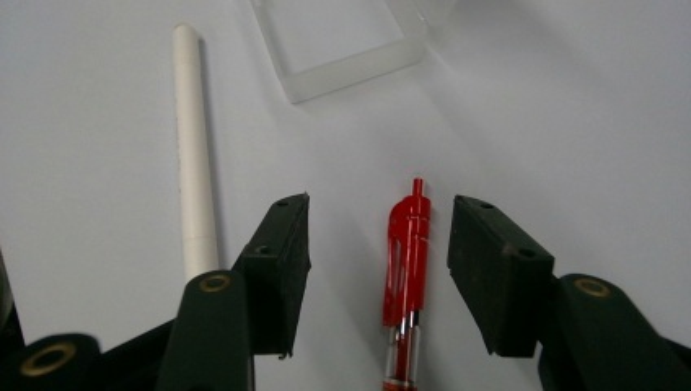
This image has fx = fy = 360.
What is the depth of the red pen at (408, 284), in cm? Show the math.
Physical size ≈ 1.4 cm
Edges: (386, 283), (424, 285)
Apparent size = sqrt((424 - 386)^2 + (285 - 283)^2) = 38 px
Depth = focal length * physical size / apparent size = 360 * 1.4 / 38 = 13.3 cm
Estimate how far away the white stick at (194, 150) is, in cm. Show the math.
Physical size ≈ 1.1 cm
Edges: (180, 152), (206, 150)
Apparent size = sqrt((206 - 180)^2 + (152 - 150)^2) = 26 px
Depth = focal length * physical size / apparent size = 360 * 1.1 / 26 = 15.2 cm
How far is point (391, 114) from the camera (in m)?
0.166
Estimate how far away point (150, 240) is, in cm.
15.3
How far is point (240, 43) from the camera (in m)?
0.189
